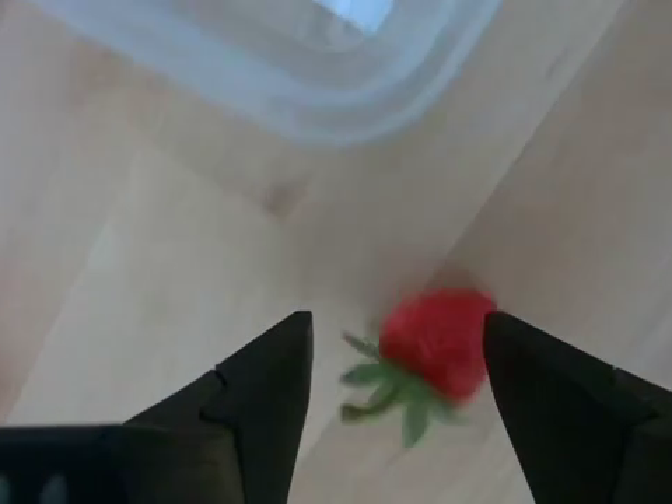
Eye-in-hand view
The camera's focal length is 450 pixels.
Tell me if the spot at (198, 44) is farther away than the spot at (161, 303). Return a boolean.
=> false
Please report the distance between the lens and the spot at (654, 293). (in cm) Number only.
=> 13.0
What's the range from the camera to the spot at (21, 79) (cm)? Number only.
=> 13.0
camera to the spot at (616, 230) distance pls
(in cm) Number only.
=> 12.6
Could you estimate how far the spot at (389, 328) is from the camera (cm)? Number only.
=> 13.8
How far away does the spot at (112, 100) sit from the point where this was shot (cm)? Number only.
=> 12.9
